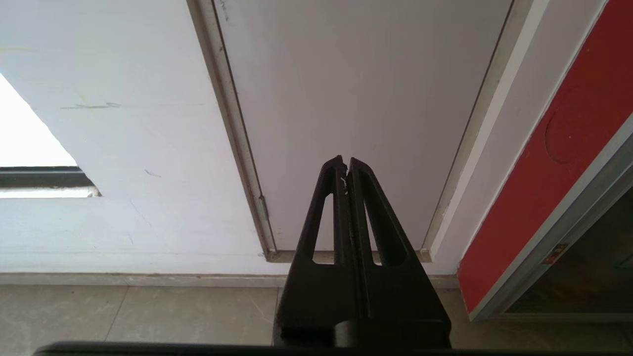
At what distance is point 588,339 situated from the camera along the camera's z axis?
982 millimetres

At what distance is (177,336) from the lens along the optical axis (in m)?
1.098

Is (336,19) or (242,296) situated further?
(242,296)

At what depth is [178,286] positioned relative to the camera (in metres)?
1.239

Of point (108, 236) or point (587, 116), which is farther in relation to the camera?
point (108, 236)

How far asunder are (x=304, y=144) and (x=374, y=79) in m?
0.230

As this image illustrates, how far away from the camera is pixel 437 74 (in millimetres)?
651

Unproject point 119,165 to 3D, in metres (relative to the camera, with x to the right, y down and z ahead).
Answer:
(-0.508, -0.046, 0.834)

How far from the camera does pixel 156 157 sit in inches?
31.77

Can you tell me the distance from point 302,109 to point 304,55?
124 millimetres

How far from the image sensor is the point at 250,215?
3.116 feet

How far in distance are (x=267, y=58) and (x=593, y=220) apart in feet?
2.324

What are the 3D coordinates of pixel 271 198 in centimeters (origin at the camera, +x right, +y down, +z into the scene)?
(-12.7, 4.2, 94.2)

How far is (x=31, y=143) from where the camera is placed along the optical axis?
0.876 metres

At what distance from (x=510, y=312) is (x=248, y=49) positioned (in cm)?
101.7

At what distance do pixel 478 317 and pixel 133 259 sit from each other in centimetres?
117.3

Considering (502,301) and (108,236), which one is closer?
(502,301)

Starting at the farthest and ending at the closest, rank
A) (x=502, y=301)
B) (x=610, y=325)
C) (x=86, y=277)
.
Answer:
(x=86, y=277)
(x=610, y=325)
(x=502, y=301)

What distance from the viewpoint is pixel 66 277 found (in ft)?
4.196

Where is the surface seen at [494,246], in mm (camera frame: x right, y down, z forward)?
(472, 166, 845)

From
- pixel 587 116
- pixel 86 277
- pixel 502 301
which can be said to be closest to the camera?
pixel 587 116

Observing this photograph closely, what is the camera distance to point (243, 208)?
933mm

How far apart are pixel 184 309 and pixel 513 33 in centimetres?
125.9
